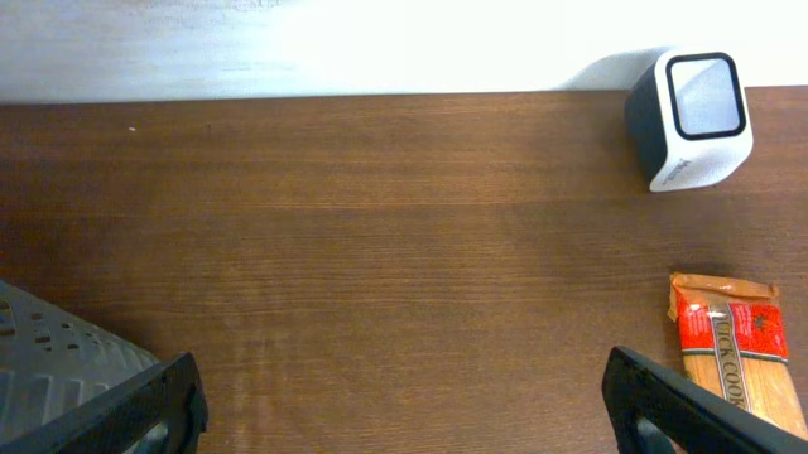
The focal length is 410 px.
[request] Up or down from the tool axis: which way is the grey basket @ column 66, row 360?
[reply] down
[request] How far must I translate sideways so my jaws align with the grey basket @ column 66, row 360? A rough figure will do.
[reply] left: 182mm
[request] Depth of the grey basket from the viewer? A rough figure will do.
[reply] approx. 217mm
